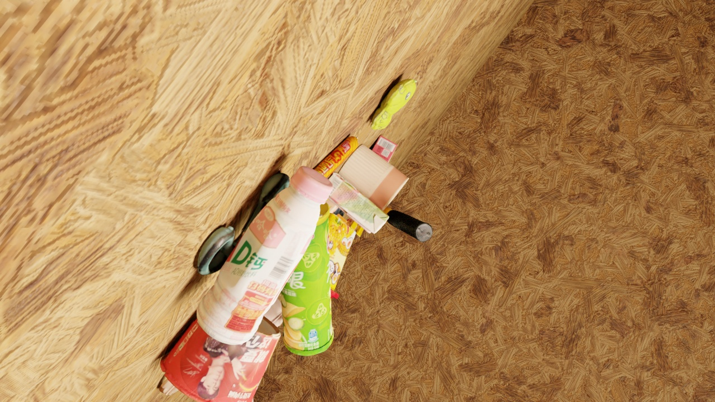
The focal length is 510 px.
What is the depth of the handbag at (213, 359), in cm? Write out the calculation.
Edge pixels: (161, 360), (270, 360)
Physical size ≈ 18.3 cm
Size in the image = 270 − 161 = 109 px
Distance from the camera = focal length × physical size ÷ size in the image = 510 × 18.3 ÷ 109 = 85.6 cm
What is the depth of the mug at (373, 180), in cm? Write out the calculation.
Edge pixels: (349, 157), (396, 195)
Physical size ≈ 11.2 cm
Size in the image = √((396 − 349)² + (195 − 157)²) = 60 px
Distance from the camera = focal length × physical size ÷ size in the image = 510 × 11.2 ÷ 60 = 95.2 cm
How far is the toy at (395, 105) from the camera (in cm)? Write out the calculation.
Edge pixels: (414, 79), (371, 128)
Physical size ≈ 10.2 cm
Size in the image = √((414 − 371)² + (128 − 79)²) = 65 px
Distance from the camera = focal length × physical size ÷ size in the image = 510 × 10.2 ÷ 65 = 80.0 cm
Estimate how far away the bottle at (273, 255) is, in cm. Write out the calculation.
Edge pixels: (317, 171), (214, 339)
Physical size ≈ 20.3 cm
Size in the image = √((317 − 214)² + (339 − 171)²) = 197 px
Distance from the camera = focal length × physical size ÷ size in the image = 510 × 20.3 ÷ 197 = 52.6 cm
